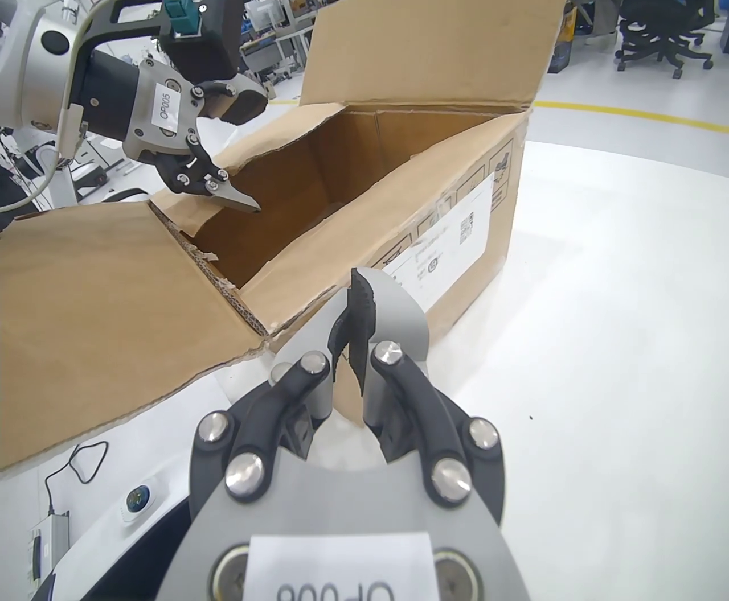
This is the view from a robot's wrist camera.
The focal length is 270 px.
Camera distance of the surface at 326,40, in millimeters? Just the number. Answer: 316
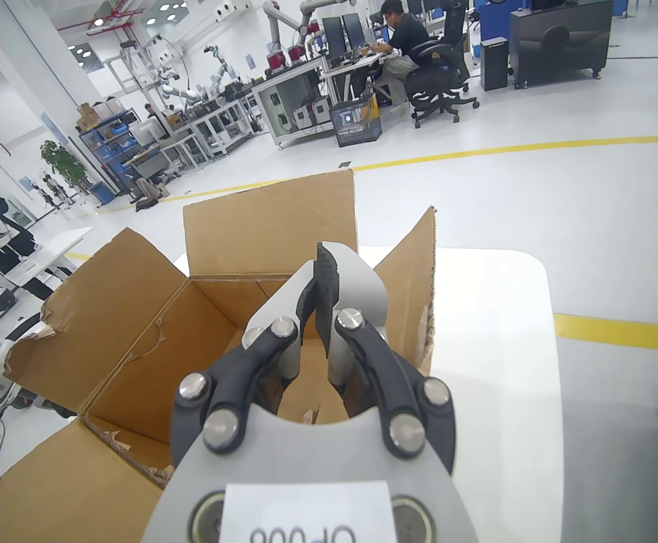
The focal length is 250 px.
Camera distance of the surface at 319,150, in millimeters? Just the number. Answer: 2970
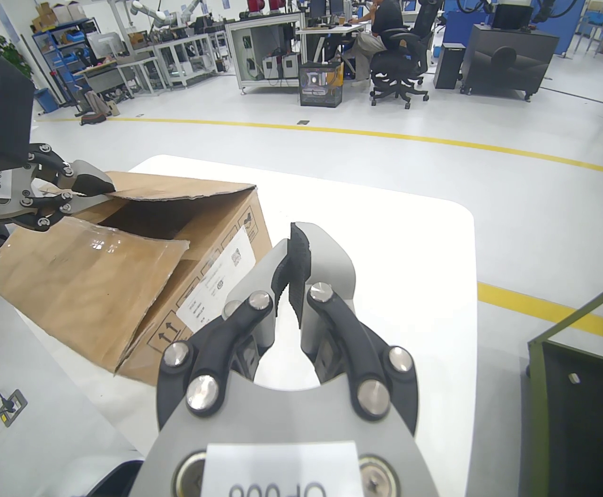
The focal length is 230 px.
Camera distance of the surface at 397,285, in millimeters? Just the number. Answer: 373
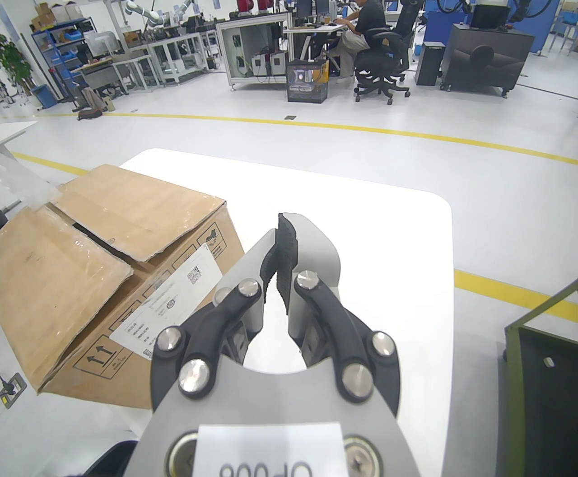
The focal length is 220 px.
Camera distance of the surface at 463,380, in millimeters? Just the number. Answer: 723
